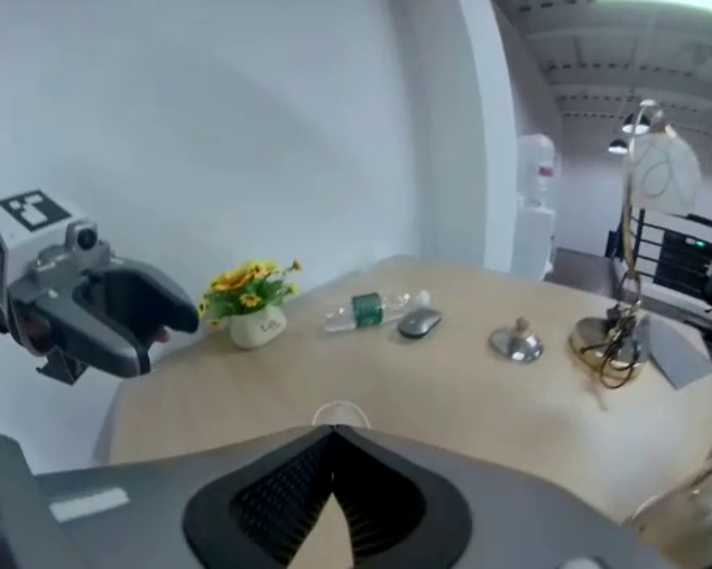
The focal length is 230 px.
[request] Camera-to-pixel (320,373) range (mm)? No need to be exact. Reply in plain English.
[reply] The depth of pixel (320,373) is 374 millimetres.
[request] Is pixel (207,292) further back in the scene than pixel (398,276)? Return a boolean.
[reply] false
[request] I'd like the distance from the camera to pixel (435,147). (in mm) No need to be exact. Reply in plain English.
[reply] The distance from the camera to pixel (435,147) is 984 millimetres.
